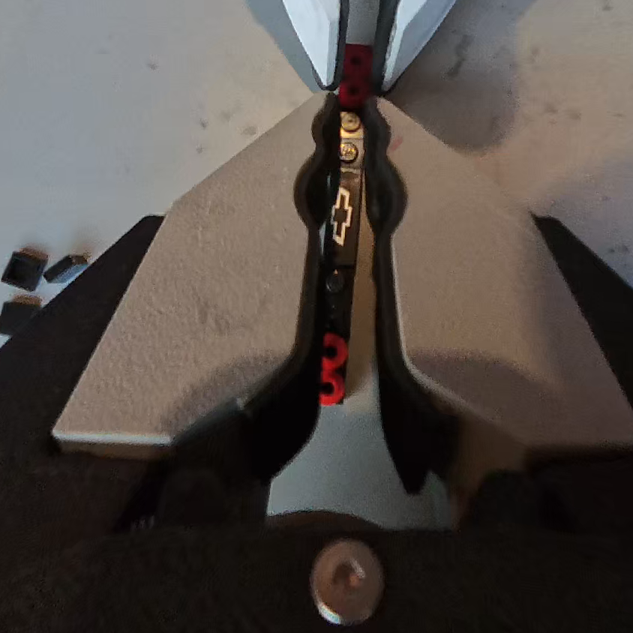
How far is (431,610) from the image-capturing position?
0.182ft

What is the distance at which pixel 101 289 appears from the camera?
0.09m

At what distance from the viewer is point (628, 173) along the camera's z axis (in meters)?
0.15

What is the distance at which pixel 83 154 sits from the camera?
0.513 ft

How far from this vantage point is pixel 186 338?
0.262 ft

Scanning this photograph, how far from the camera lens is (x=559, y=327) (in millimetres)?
78

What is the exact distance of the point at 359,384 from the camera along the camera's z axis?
157mm
